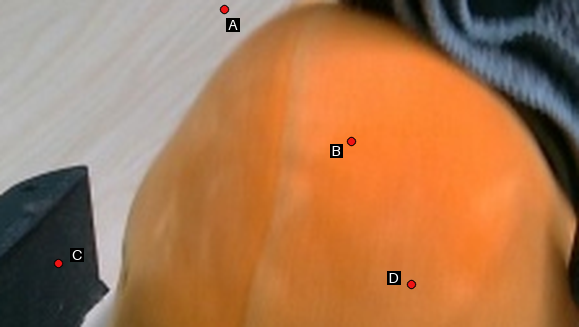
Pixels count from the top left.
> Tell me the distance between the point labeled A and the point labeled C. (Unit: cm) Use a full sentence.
Taking depth into account, the point labeled A and the point labeled C are 30.5 centimetres apart.
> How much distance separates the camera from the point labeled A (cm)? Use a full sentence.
In camera coordinates, the point labeled A has a depth of 36.5 centimetres.
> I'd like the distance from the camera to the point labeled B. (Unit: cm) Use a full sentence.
In camera coordinates, the point labeled B has a depth of 10.1 centimetres.
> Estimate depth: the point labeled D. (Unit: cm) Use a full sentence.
The z-distance from the camera to the point labeled D is 9.5 centimetres.
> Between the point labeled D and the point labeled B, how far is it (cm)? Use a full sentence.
The 3D distance between the point labeled B and the point labeled D comes to 2.7 centimetres.
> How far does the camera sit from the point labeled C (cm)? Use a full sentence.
From where the picture was taken, the point labeled C is about 8.3 centimetres away.
